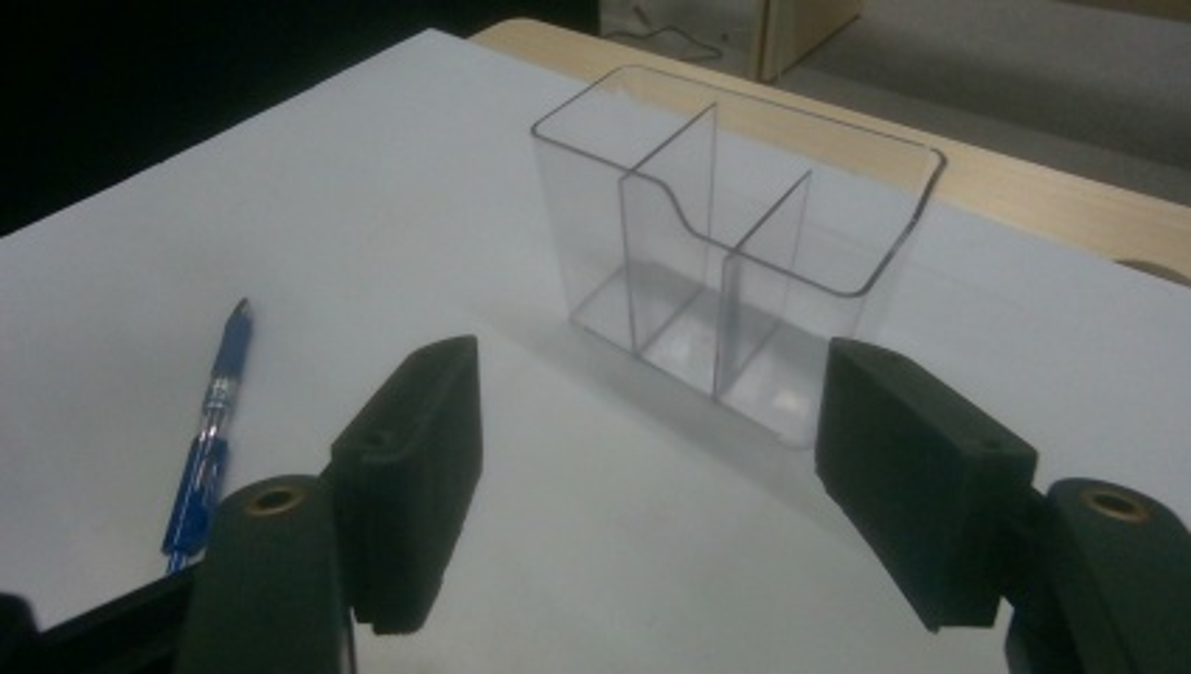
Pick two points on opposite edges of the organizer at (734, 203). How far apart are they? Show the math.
True size: about 11.3 cm
Edge pixels: (639, 355), (761, 99)
Apparent size = sqrt((761 - 639)^2 + (355 - 99)^2) = 284 px
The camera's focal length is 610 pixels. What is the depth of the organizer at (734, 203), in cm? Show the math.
Depth = focal length * true size / apparent size = 610 * 11.3 / 284 = 24.3 cm
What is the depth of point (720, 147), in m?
0.24
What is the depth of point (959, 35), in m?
1.85
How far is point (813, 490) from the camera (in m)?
0.23
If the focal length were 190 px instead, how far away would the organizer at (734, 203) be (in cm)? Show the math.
Depth = focal length * true size / apparent size = 190 * 11.3 / 284 = 7.6 cm
